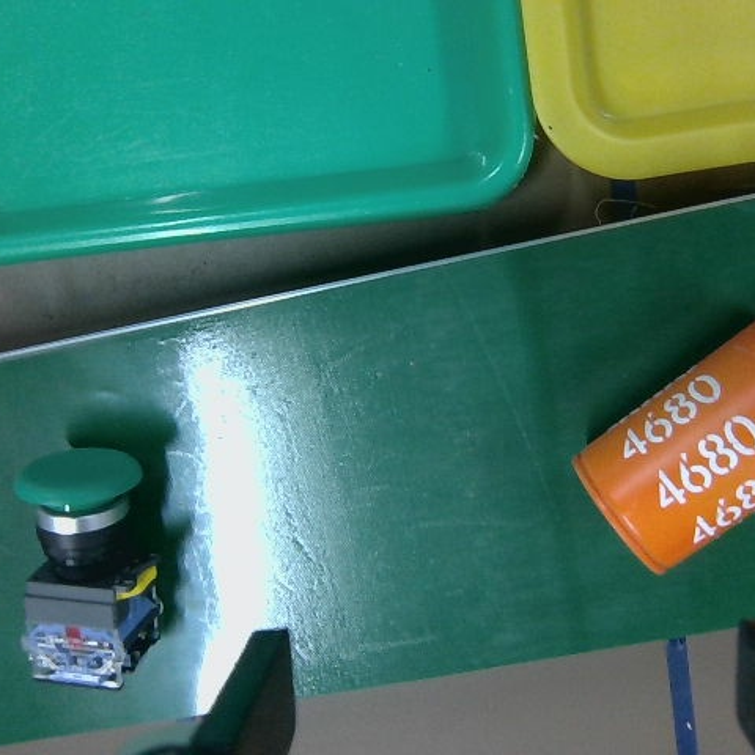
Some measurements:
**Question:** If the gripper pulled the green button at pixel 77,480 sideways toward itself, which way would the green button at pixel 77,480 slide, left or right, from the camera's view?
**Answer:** right

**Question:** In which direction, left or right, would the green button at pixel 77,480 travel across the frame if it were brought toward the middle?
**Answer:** right

